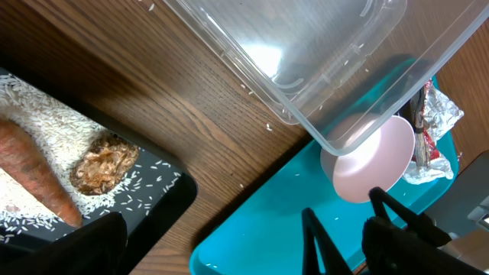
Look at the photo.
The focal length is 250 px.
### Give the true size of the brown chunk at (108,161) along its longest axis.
6.3 cm

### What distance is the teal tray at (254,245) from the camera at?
36.0 cm

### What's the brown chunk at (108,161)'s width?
3.7 cm

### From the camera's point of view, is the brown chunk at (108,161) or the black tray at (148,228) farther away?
The black tray

